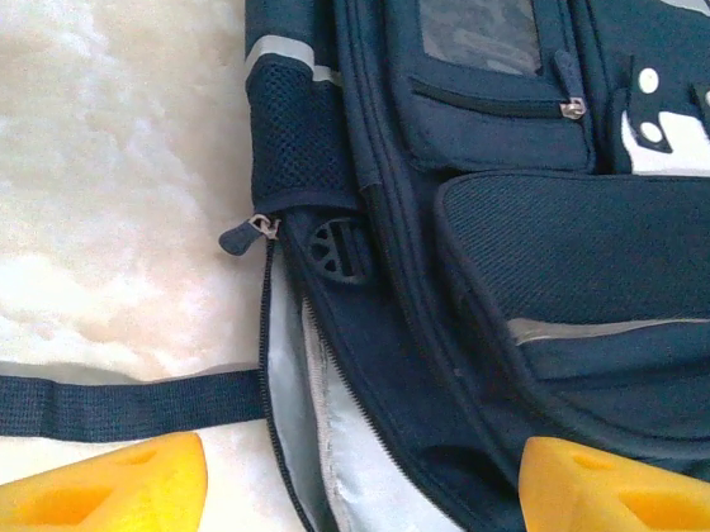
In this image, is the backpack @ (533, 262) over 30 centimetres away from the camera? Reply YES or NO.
NO
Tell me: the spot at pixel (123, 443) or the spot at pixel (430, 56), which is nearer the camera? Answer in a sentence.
Of the spot at pixel (123, 443) and the spot at pixel (430, 56), the camera is closer to the spot at pixel (123, 443).
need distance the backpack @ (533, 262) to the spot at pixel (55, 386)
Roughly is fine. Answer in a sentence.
The backpack @ (533, 262) and the spot at pixel (55, 386) sit about 21 centimetres from each other.
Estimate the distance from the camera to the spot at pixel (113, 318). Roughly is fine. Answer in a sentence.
The estimated depth of the spot at pixel (113, 318) from the camera is 23 centimetres.
